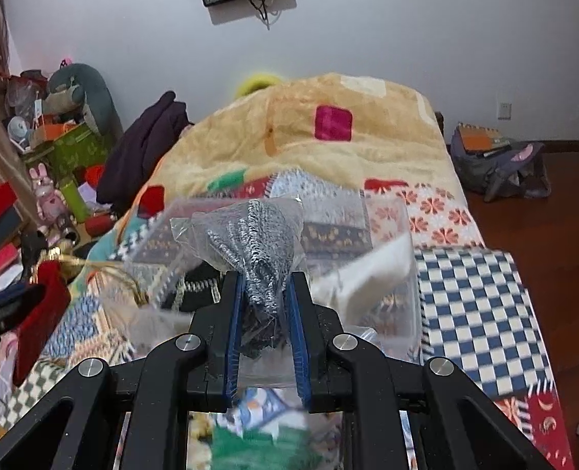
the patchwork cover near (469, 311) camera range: 26.6cm
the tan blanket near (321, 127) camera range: 67.3cm
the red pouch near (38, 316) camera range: 11.9cm
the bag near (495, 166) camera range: 109.7cm
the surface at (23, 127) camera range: 134.8cm
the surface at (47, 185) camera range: 91.8cm
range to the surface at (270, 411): 22.4cm
